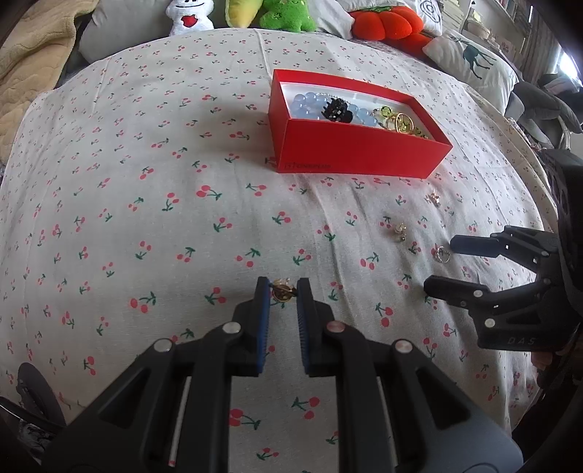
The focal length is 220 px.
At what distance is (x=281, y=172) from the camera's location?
0.597 ft

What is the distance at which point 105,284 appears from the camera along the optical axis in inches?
4.50

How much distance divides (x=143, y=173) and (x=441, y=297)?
0.255 m

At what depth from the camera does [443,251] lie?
0.540ft

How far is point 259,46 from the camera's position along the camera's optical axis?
0.962 ft

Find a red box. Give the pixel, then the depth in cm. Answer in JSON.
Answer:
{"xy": [359, 155], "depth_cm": 17.6}

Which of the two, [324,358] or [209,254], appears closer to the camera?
[324,358]

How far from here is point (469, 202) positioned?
19.9 centimetres

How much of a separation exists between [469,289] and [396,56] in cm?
62.0

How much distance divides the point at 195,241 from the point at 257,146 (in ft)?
0.343

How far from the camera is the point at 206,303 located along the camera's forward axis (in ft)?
0.401

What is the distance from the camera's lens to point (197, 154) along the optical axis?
0.574ft

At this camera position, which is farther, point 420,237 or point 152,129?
point 152,129

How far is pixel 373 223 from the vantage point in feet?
0.562

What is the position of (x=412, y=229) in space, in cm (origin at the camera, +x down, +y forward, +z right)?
(0.0, 17.1, 11.3)

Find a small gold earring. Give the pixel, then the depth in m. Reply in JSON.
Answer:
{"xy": [282, 290], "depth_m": 0.125}

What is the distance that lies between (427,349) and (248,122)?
252 millimetres

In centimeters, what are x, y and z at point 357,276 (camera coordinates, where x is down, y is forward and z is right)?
(3.2, 14.4, 5.1)

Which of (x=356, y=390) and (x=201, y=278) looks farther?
(x=201, y=278)
